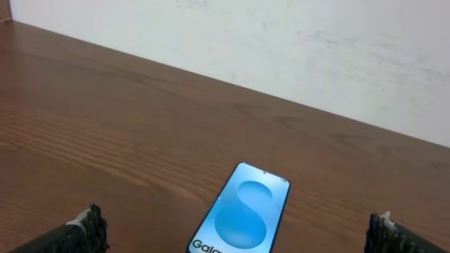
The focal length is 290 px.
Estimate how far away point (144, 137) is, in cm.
38.7
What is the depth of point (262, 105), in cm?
56.3
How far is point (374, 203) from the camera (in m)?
0.392
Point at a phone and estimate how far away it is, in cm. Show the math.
Location: (231, 242)
Opposite edges: (211, 208), (275, 236)
Size in pixels = sqrt((275 - 211)**2 + (236 - 208)**2) = 70 px
Actual size ~ 7.3 cm
Depth = focal length * actual size / size in pixels = 290 * 7.3 / 70 = 30.2 cm
